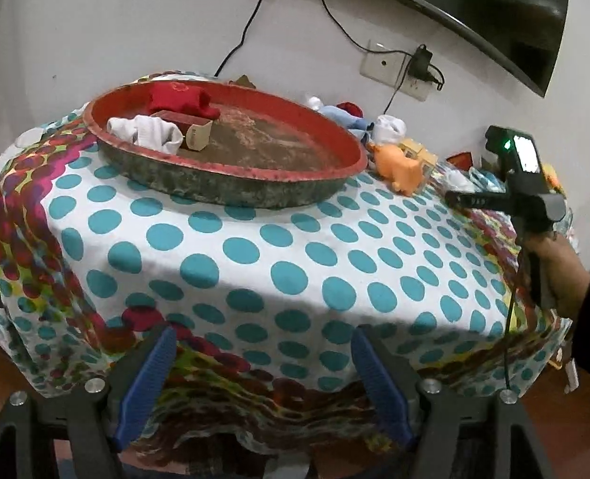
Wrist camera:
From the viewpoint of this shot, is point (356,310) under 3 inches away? nope
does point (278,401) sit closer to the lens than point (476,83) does yep
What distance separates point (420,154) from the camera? 14.6 inches
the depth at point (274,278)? 7.1 inches
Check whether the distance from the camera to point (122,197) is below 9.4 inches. yep
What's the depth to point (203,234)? 7.4 inches
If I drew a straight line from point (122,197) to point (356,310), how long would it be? 7.4 inches
